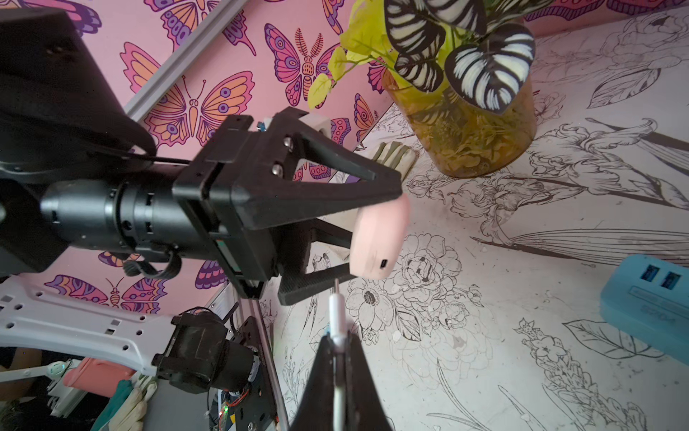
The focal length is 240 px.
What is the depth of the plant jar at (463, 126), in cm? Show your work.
Real size: about 16.5 cm
Opposite edges: (410, 125), (535, 129)
Size in pixels = sqrt((535 - 410)^2 + (129 - 125)^2) = 125 px
Depth = focal length * real size / size in pixels = 240 * 16.5 / 125 = 31.7 cm
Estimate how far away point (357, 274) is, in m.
0.144
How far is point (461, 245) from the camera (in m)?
0.312
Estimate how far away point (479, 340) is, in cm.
24.3
